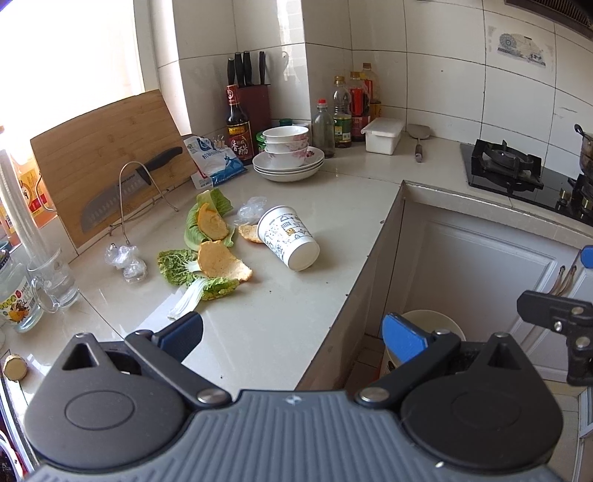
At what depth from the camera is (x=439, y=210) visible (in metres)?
0.679

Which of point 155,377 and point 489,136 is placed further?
point 489,136

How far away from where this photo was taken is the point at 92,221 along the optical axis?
0.436m

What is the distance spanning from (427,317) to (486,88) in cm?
90.5

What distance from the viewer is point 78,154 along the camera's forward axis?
40.8 centimetres

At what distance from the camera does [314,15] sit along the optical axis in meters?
0.629

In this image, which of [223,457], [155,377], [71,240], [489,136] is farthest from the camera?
[489,136]

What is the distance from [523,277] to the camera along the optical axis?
61.7cm

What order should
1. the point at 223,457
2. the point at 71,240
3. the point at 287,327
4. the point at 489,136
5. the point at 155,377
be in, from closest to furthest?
the point at 223,457 < the point at 155,377 < the point at 287,327 < the point at 71,240 < the point at 489,136

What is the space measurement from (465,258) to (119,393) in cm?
85.6

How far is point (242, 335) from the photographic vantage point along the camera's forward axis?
32.1cm

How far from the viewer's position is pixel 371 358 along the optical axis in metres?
1.122

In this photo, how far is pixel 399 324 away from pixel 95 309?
17.90 inches

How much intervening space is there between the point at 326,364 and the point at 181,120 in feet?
2.419

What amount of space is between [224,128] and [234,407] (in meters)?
0.896

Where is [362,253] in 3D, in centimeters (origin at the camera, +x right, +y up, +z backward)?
(10.8, -0.6, -42.7)

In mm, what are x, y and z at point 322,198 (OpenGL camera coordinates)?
(62, 110, -584)

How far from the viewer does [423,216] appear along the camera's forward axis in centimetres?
71.6

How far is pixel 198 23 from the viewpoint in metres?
0.568

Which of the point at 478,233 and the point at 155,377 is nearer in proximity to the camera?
the point at 155,377

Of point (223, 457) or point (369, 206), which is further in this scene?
point (369, 206)

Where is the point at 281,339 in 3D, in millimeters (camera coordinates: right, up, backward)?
(-14, -106, -313)

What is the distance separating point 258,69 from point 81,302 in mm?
804
